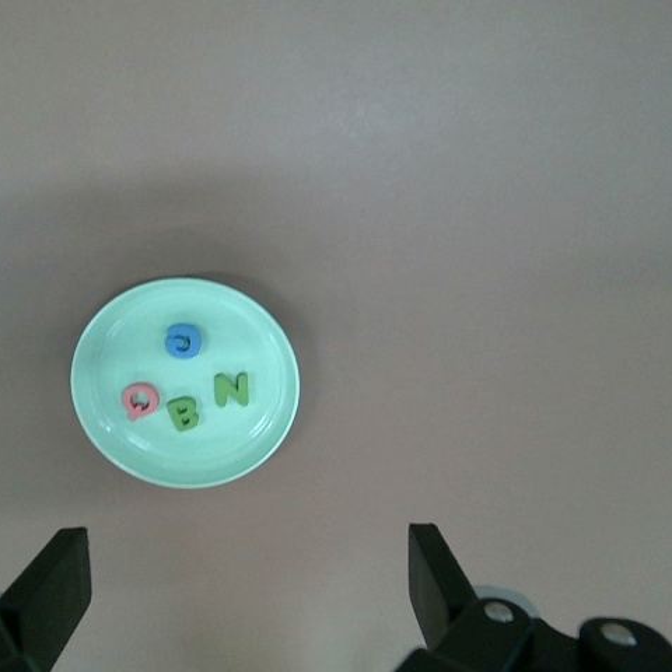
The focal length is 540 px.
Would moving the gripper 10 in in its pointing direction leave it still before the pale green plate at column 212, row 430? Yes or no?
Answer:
yes
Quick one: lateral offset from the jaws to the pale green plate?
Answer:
2.1 in to the left
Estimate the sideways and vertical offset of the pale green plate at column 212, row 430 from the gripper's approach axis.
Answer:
2.1 in to the left, 2.6 in down
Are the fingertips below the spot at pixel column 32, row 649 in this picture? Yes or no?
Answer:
no
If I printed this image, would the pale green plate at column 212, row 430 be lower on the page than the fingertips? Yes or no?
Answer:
no
